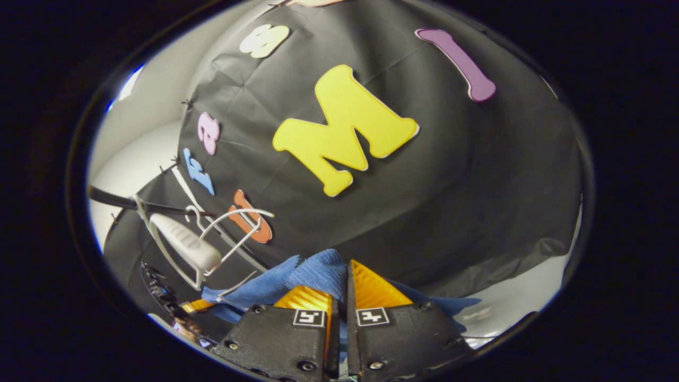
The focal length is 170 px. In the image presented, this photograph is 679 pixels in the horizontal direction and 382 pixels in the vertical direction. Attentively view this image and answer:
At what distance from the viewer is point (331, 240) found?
0.61m

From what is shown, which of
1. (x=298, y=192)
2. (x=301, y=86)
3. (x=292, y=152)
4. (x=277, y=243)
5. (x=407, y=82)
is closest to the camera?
(x=407, y=82)

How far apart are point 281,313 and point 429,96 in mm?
452

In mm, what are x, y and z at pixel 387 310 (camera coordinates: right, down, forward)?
(23, 64, 63)

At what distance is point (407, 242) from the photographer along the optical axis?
53.2 cm

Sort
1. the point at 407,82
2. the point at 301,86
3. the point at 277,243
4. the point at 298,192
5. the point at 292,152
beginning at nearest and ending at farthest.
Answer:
1. the point at 407,82
2. the point at 301,86
3. the point at 292,152
4. the point at 298,192
5. the point at 277,243

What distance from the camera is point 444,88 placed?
257 millimetres

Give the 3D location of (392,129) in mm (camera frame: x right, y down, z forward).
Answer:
(120, -175, 355)

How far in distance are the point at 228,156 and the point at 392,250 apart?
0.78 m

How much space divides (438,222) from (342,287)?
1.546 feet

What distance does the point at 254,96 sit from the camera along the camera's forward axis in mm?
422

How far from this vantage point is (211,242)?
2.361ft

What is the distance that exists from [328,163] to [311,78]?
279 millimetres

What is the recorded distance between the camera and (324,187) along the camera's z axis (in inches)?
19.85

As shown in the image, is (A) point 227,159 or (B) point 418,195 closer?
(B) point 418,195

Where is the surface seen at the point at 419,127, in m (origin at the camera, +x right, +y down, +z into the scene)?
(0.182, -0.180, 0.333)

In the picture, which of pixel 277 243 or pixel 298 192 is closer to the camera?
pixel 298 192

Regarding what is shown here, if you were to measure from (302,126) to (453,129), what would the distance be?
38.8 centimetres

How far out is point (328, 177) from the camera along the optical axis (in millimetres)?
481

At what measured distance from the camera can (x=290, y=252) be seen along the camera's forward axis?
0.73 meters

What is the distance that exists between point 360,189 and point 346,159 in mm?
103

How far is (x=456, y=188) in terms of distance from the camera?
384 mm

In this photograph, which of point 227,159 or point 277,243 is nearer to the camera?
point 227,159
